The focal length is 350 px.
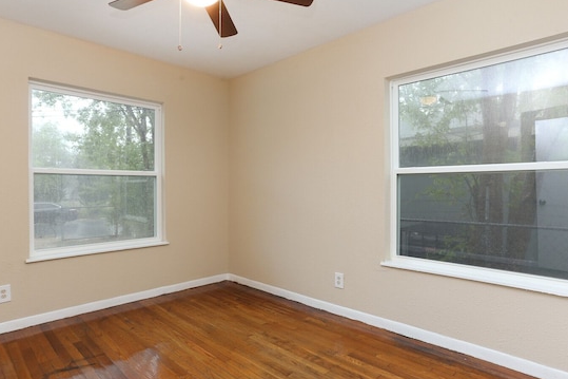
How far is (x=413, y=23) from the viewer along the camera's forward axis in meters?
2.73

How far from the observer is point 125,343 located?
2.59m

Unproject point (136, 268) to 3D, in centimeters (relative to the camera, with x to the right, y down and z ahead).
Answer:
(-154, 83, 360)

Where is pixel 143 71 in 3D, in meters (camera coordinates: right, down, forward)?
(-1.45, -1.22, 3.63)

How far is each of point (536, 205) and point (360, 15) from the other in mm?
1864

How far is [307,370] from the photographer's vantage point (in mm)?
2231

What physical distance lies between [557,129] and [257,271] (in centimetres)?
303

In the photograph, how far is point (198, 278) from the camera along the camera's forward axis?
4114 millimetres

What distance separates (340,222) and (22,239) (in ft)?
9.01

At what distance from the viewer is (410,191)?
288 cm

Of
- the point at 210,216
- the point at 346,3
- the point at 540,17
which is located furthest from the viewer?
the point at 210,216

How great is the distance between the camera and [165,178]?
3817mm

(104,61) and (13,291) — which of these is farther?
(104,61)

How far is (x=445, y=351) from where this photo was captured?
8.15 ft

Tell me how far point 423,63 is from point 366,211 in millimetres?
1233

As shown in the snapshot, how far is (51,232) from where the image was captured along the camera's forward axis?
314 centimetres

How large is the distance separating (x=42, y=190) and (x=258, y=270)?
7.49 feet

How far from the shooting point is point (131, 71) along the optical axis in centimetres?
355

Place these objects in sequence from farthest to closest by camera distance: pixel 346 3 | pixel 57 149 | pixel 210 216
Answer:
pixel 210 216
pixel 57 149
pixel 346 3

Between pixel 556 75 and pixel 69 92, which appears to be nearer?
pixel 556 75

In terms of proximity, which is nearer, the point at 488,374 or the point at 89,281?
the point at 488,374

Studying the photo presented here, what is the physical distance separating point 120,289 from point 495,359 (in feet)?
10.8

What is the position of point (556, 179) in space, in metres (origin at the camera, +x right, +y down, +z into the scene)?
(1.70, -0.06, 2.19)
